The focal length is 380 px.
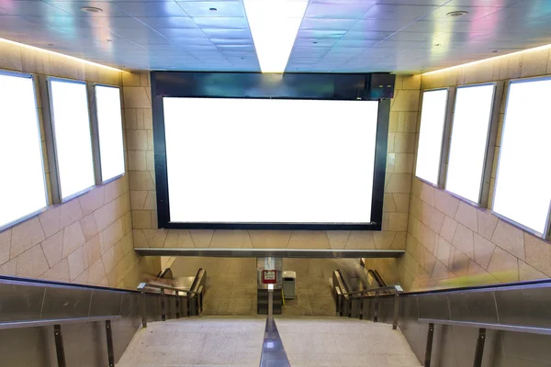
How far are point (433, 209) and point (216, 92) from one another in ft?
14.1

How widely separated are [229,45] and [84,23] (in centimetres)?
143

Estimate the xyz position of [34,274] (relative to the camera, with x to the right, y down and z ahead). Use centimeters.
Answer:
(-274, 104, 429)

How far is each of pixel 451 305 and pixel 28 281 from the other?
3.16 m

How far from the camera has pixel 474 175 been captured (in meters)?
5.05

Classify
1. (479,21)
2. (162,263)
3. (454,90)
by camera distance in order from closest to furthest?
(479,21)
(454,90)
(162,263)

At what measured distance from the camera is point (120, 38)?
3578 millimetres

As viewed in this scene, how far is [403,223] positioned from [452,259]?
1.91 meters

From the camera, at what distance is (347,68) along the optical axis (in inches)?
238

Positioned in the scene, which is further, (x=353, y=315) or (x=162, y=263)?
(x=162, y=263)

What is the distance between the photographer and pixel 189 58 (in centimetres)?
504

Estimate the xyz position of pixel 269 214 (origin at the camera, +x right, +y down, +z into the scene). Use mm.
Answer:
(-118, 608, 7438)

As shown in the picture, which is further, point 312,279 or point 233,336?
point 312,279

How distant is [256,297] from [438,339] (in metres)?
6.18

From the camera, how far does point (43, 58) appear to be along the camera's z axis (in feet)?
14.9

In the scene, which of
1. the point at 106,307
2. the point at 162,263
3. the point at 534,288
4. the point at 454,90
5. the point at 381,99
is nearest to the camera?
the point at 534,288

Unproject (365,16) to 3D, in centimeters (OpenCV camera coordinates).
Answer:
(61, -112, 252)

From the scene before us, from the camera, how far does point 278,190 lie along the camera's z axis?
24.1 feet

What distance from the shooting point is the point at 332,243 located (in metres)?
7.58

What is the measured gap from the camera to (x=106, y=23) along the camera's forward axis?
2869mm

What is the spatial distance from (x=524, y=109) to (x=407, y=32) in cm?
200

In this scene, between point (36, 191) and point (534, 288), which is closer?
point (534, 288)

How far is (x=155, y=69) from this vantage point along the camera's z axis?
255 inches
